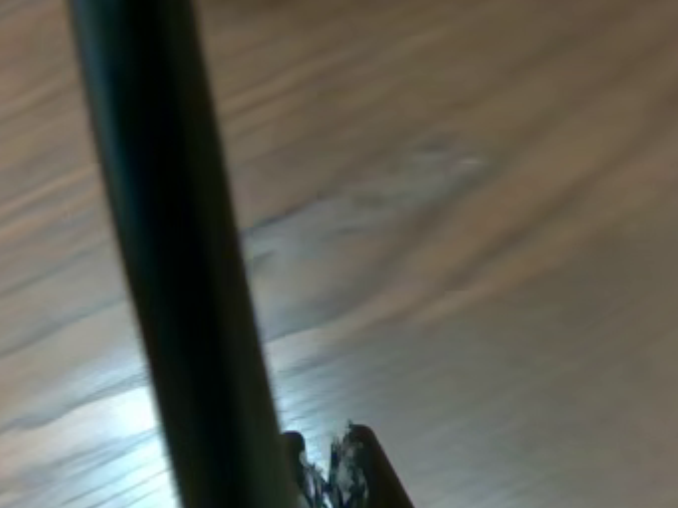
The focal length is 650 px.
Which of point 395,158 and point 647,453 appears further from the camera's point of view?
point 647,453

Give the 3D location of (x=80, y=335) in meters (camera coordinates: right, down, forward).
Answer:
(-0.081, 0.026, 0.198)

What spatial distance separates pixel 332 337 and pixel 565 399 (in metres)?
0.090

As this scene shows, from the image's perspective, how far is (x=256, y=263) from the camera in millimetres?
202

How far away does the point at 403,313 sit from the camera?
0.216 m

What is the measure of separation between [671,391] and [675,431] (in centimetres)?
1.7

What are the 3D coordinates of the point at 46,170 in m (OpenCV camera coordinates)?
(-0.085, -0.024, 0.184)

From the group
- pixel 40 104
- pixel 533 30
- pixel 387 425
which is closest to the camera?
pixel 40 104

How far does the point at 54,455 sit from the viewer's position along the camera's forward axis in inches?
8.11

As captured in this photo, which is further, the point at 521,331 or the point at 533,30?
the point at 521,331

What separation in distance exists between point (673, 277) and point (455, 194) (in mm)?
87

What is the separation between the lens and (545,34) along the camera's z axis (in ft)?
0.660

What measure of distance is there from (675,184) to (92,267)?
0.629ft

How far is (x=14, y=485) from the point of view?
0.206 meters

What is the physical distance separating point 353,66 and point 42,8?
8.8cm

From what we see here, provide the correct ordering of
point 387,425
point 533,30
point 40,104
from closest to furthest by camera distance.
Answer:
1. point 40,104
2. point 533,30
3. point 387,425

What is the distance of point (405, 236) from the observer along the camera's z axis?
0.685 feet

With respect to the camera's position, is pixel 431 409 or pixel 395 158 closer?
pixel 395 158

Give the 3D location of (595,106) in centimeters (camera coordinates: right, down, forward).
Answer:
(8.1, -4.7, 21.0)

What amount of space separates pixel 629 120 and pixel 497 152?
4.5 cm

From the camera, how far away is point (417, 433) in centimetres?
22.8

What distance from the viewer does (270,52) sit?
18.8cm

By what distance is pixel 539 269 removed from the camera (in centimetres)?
22.1
